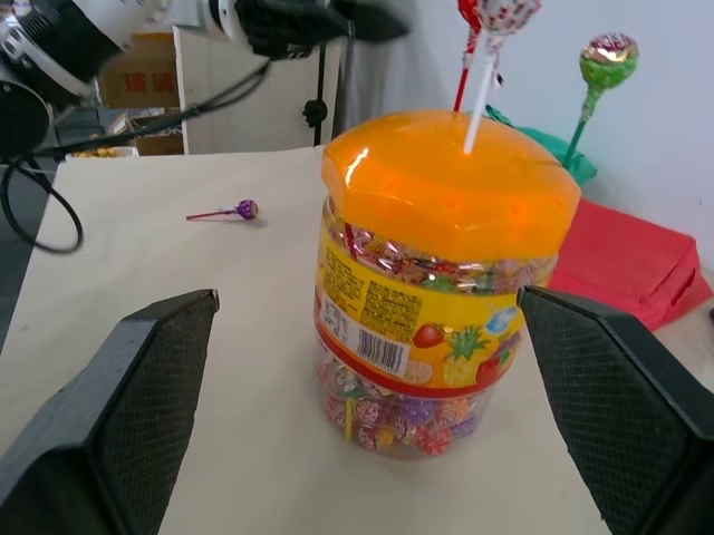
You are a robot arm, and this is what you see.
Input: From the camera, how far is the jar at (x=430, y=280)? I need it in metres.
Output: About 0.219 metres from the camera.
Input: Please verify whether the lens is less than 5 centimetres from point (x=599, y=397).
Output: no
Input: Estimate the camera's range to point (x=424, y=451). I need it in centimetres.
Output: Its depth is about 30.9 centimetres.
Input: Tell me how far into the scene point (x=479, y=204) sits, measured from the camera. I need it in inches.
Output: It's roughly 7.9 inches from the lens.
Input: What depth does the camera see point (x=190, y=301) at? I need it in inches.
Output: Point (x=190, y=301) sits about 3.5 inches away.
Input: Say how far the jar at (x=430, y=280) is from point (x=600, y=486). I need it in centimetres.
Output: About 15.1 centimetres apart.
